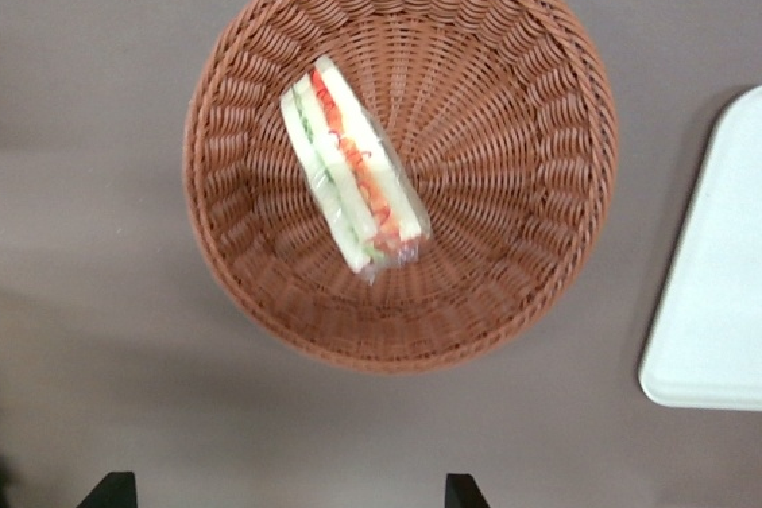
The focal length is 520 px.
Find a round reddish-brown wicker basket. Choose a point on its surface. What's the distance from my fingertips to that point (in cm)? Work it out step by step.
Where the fingertips would meet: at (295, 480), depth ≈ 16.3 cm
Round reddish-brown wicker basket: at (482, 77), depth ≈ 35.9 cm
Forward = object depth - fingertip depth = 35.9 - 16.3 = 19.6 cm
Right of the fingertips ≈ 11.4 cm
Down from the fingertips ≈ -21.5 cm
Distance = sqrt(forward^2 + right^2 + down^2) = sqrt(19.6^2 + 11.4^2 + (-21.5)^2) = 31.2 cm
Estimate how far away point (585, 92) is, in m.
0.319
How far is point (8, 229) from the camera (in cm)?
44.6
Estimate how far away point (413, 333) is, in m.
0.427
